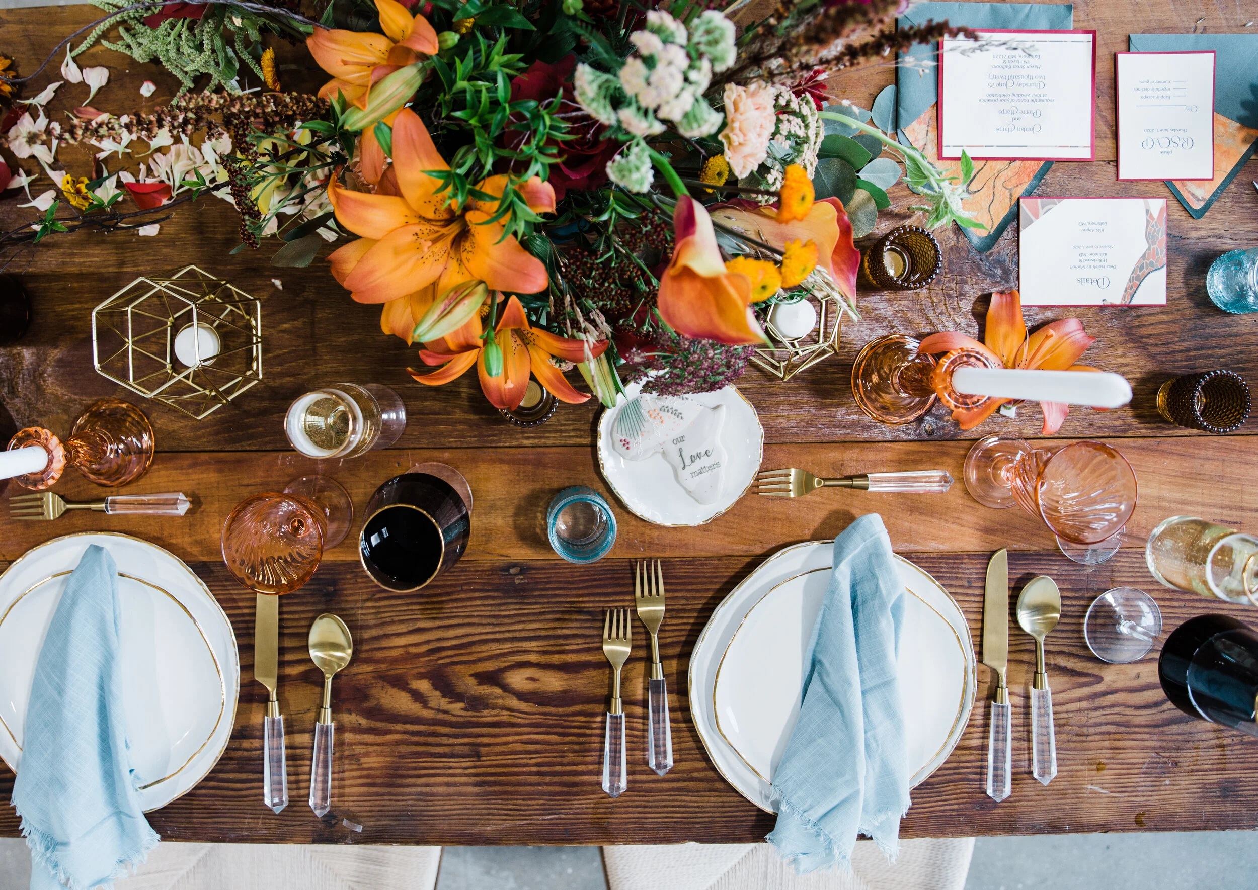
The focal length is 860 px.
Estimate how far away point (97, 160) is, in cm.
80.4
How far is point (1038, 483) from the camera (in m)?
0.788
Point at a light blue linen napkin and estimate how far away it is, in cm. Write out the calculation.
Position in the image: (848, 714)
Endpoints: (828, 865), (873, 513)
Span in the image = √((873 − 828)² + (865 − 513)²) = 355 px
Physical span ≈ 32.4 cm
Distance from the camera = focal length × physical span ÷ span in the image = 860 × 32.4 ÷ 355 = 78.5 cm
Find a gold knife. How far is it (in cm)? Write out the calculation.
Position in the image: (1000, 666)
Endpoints: (998, 553), (1000, 800)
Span in the image = √((1000 − 998)² + (800 − 553)²) = 247 px
Physical span ≈ 23.5 cm
Distance from the camera = focal length × physical span ÷ span in the image = 860 × 23.5 ÷ 247 = 81.8 cm
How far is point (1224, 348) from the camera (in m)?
0.836
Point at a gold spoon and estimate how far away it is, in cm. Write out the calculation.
Position in the image: (1040, 695)
Endpoints: (1040, 574), (1043, 783)
Span in the image = √((1043 − 1040)² + (783 − 574)²) = 209 px
Physical span ≈ 19.9 cm
Distance from the camera = focal length × physical span ÷ span in the image = 860 × 19.9 ÷ 209 = 81.9 cm
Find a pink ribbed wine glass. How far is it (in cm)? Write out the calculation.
Position in the image: (1058, 491)
Endpoints: (966, 455), (1130, 517)
Span in the image = √((1130 − 966)² + (517 − 455)²) = 175 px
Physical span ≈ 16.0 cm
Distance from the camera = focal length × physical span ÷ span in the image = 860 × 16.0 ÷ 175 = 78.6 cm
